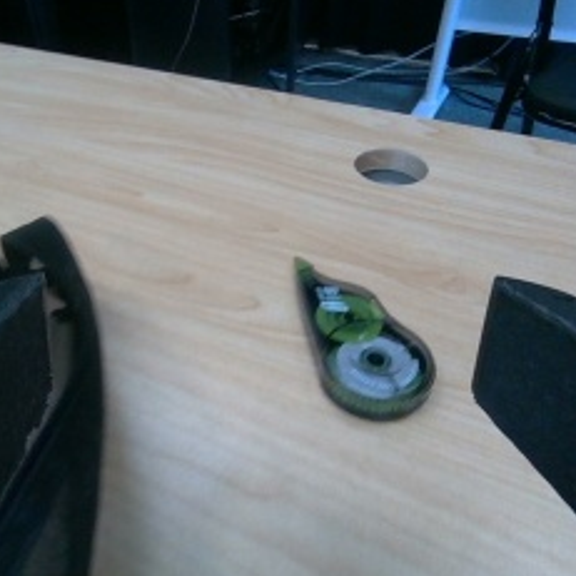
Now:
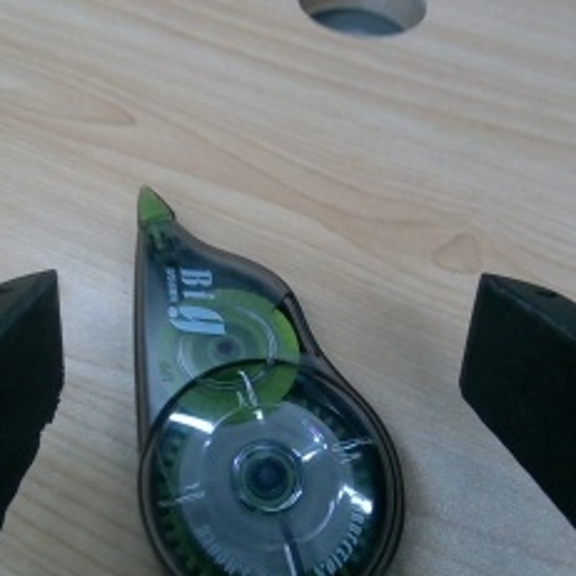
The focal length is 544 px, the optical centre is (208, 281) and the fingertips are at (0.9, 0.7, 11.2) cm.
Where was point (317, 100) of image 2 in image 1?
[373, 217]
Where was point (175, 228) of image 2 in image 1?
[315, 272]
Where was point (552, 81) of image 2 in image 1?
[501, 204]
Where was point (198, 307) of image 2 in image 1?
[334, 301]
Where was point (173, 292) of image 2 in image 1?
[320, 296]
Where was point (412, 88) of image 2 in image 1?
[424, 210]
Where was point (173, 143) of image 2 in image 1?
[300, 239]
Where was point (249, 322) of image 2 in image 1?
[358, 307]
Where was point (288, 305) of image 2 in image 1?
[374, 301]
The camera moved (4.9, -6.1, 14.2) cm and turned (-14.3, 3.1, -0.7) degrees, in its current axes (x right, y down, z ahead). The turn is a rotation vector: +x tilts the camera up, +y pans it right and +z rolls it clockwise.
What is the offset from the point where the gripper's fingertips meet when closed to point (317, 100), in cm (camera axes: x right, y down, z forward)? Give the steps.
Match in image 1: (373, 217)
Lens distortion: small
Without the rotation = (373, 217) rotated by (14.3, -3.1, 0.7) degrees = (352, 76)
Parallax in x = 352 - 317 = 35 px
Pixels from centre = 352 - 208 = 144 px
Depth = (focal length · move right - pixels from centre · move ahead) / parallax = (544 · 4.9 - 144 · 14.2) / 35 = (2665.6 - 2044.8) / 35 = 620.8 / 35 = 17.7 cm
Right of the camera = (x - centre x) · depth / focal length = (317 - 208) · 17.7 / 544 = 3.5 cm
Down from the camera = (y - centre y) · depth / focal length = (100 - 281) · 17.7 / 544 = -5.9 cm
From the fingertips = (right, down, depth) - fingertips = (3.5, -5.9, 17.7) - (0.9, 0.7, 11.2) = (2.6, -6.6, 6.5) cm
Between the fingers? no
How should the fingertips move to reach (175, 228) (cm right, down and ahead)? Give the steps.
Match in image 1: (315, 272)
Lens distortion: small
Without the rotation = (315, 272) rotated by (14.3, -3.1, 0.7) degrees = (289, 135)
Parallax in x = 289 - 175 = 114 px
Pixels from centre = 289 - 208 = 81 px
Depth = (focal length · move right - pixels from centre · move ahead) / parallax = (544 · 4.9 - 81 · 14.2) / 114 = (2665.6 - 1150.2) / 114 = 1515.4 / 114 = 13.3 cm
Right of the camera = (x - centre x) · depth / focal length = (175 - 208) · 13.3 / 544 = -0.8 cm
Down from the camera = (y - centre y) · depth / focal length = (228 - 281) · 13.3 / 544 = -1.3 cm
From the fingertips = (right, down, depth) - fingertips = (-0.8, -1.3, 13.3) - (0.9, 0.7, 11.2) = (-1.7, -2.0, 2.1) cm
Between the fingers? no
